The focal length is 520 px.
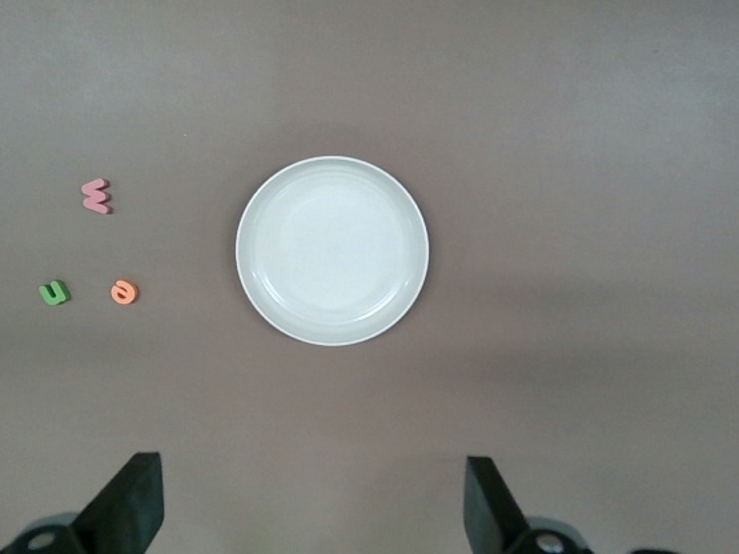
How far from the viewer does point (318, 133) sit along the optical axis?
52.6 cm

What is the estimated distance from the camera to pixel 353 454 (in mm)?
609

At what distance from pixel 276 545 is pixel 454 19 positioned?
2.082ft

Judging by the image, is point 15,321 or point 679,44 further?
point 15,321

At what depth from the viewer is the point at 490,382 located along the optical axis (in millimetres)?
593

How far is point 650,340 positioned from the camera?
0.59 metres

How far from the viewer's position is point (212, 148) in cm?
52.5

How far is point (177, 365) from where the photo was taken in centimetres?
57.7

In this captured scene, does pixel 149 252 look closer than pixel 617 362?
Yes

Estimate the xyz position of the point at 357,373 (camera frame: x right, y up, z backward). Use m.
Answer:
(-0.014, -0.110, -0.586)

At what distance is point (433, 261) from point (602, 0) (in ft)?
1.00

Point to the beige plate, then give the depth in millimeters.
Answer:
[333,251], 550 millimeters

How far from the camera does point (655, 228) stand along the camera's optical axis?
0.56 m

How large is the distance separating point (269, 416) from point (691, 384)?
49.0cm

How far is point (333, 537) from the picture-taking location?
2.083 ft

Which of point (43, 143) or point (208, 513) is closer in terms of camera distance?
point (43, 143)

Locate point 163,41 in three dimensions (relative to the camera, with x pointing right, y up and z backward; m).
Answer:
(-0.204, 0.232, -0.500)

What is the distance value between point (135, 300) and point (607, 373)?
0.54 m
